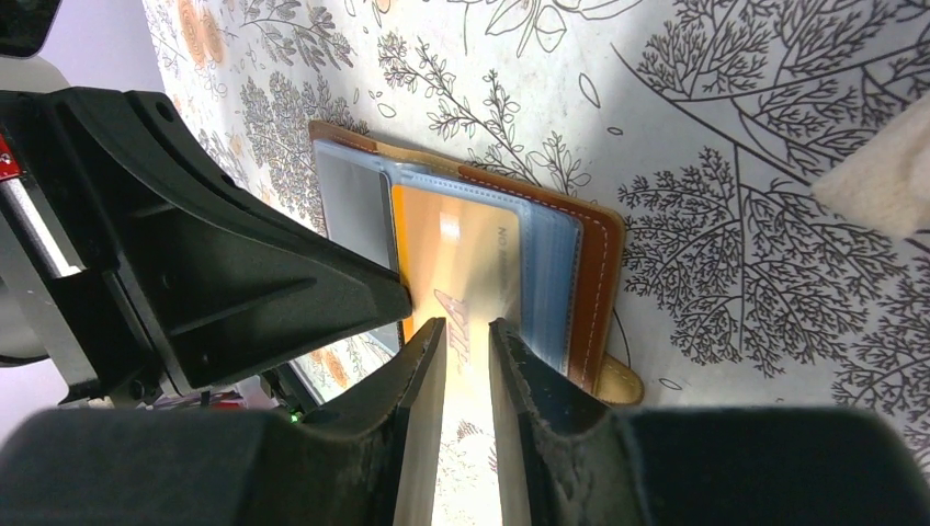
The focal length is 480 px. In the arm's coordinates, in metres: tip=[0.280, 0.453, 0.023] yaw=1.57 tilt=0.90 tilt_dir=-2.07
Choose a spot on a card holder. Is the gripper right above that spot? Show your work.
Card holder: pixel (599, 221)
Where the gripper would land: (483, 318)
Error right in the image ≈ 0.034 m
Error up in the image ≈ 0.042 m
Image right, in the arm's axes = (cos(yaw), sin(yaw)) = (cos(1.57), sin(1.57)) = (0.001, 1.000)
Image up, in the arm's axes = (-sin(yaw), cos(yaw)) = (-1.000, 0.001)
Move = error right × image right + error up × image up = 0.034 × (0.001, 1.000) + 0.042 × (-1.000, 0.001) = (-0.042, 0.034) m
Target = tip + move = (0.280, 0.453) + (-0.042, 0.034) = (0.238, 0.487) m
Length of the move = √((-0.042)² + 0.034²) = 0.054 m
Lined up (within 0.02 m)? 0.054 ≥ 0.02, so no
